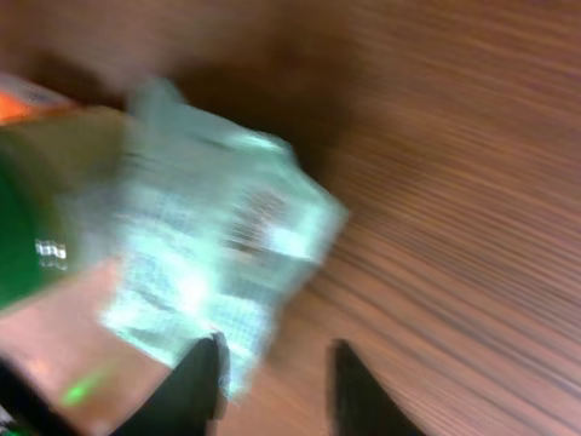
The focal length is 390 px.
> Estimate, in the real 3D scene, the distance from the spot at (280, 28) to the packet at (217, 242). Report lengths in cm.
approx 7.3 cm
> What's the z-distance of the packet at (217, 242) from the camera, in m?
0.130 m.
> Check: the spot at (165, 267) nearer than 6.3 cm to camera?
no
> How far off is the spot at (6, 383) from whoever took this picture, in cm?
Roughly 41.1 cm from the viewpoint.
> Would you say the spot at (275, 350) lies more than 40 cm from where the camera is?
no
